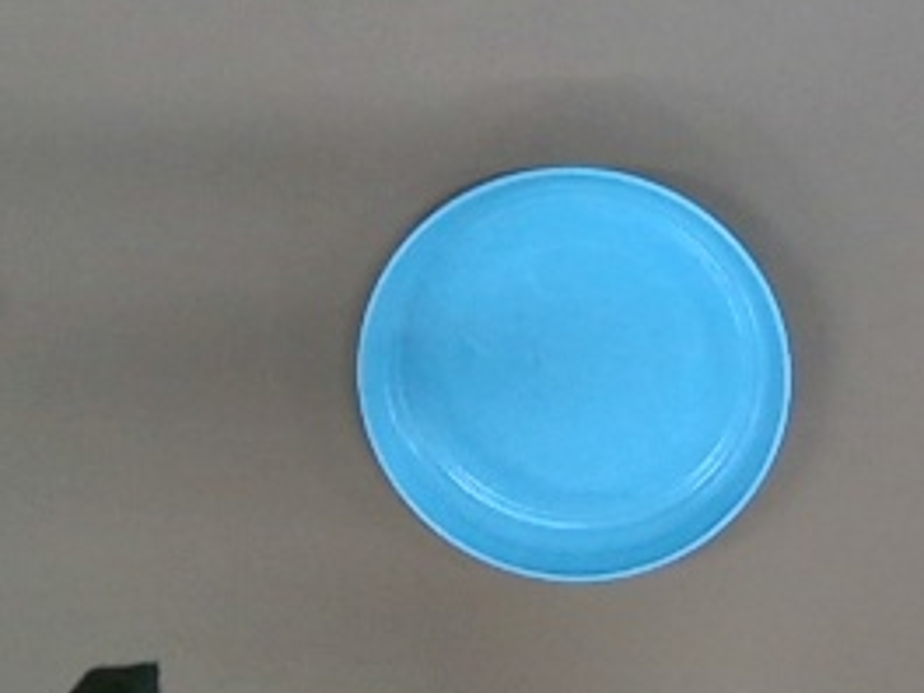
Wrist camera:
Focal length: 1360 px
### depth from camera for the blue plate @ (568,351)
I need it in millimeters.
That's 635 mm.

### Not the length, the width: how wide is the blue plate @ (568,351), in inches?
My estimate is 7.7 in.

